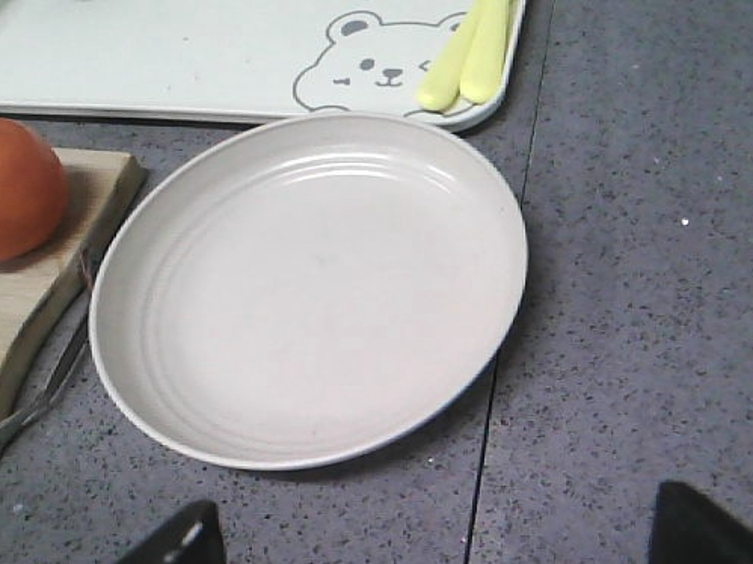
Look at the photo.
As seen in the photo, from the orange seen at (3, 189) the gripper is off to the right.
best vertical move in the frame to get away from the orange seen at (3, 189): down
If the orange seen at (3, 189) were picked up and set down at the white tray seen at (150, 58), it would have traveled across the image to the right.
